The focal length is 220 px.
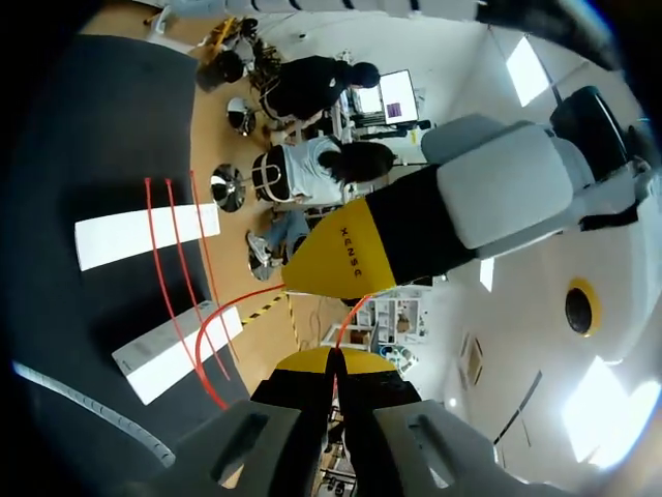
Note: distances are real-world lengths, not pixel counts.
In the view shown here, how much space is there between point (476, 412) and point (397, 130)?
4734 millimetres

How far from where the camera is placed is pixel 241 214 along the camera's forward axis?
1.616 metres

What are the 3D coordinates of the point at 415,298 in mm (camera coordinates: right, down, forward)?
(1638, 948, 4272)

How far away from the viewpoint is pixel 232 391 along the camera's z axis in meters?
0.475

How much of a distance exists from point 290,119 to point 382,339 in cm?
462.0

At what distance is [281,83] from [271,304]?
1834 mm

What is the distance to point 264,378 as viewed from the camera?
171.1 centimetres

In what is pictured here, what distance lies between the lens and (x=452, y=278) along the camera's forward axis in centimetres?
495.7

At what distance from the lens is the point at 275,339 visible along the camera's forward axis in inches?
77.39

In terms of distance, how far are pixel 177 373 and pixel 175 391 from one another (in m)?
0.155

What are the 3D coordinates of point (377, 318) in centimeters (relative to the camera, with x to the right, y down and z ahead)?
(87.2, 140.6, 451.1)

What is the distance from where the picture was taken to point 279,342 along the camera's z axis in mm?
2030

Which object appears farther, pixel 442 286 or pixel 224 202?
pixel 442 286

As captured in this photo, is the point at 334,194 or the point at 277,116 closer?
the point at 334,194

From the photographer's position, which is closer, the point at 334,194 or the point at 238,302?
the point at 334,194

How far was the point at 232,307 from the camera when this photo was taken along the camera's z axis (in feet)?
1.325

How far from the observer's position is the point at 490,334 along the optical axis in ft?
8.523

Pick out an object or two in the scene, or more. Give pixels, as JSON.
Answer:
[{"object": "red tape", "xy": [156, 252]}]
